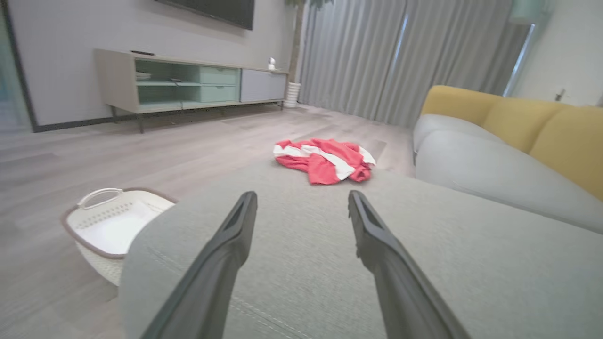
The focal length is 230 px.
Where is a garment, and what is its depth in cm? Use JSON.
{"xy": [333, 160], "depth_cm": 46.5}
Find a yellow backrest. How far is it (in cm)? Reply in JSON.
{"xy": [518, 117], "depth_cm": 163.6}
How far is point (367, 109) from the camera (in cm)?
372.5
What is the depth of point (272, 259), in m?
0.272
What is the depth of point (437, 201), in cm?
42.6
